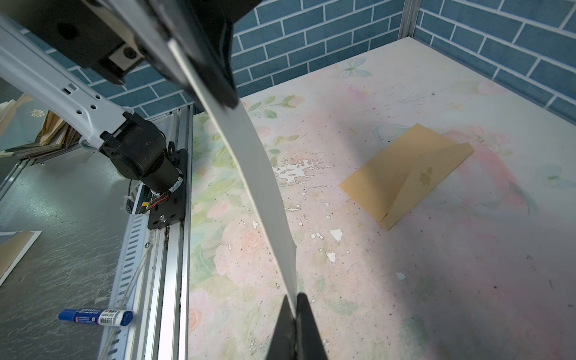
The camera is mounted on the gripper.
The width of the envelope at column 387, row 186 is 10.9 centimeters.
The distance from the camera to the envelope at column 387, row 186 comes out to 35.5 centimeters.
